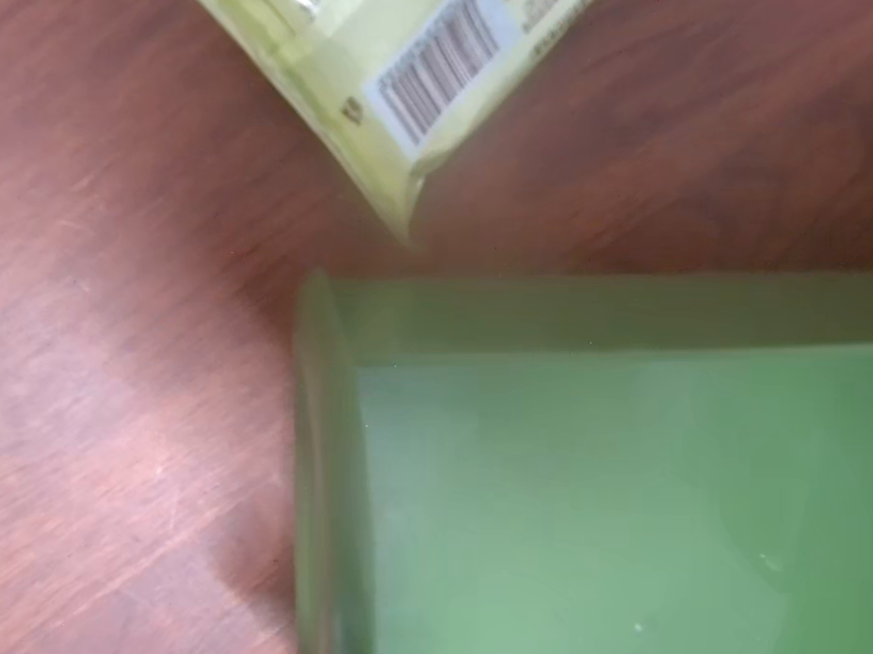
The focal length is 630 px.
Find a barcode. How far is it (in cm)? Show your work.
Pixel: (467, 33)
Edges: (420, 34), (473, 83)
Apparent size = √((473 − 420)² + (83 − 34)²) = 72 px
Physical size ≈ 1.2 cm
Depth = focal length × physical size / apparent size = 630 × 1.2 / 72 = 10.5 cm
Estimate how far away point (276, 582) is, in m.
0.159
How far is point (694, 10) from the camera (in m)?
0.129
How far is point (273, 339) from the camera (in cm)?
13.5
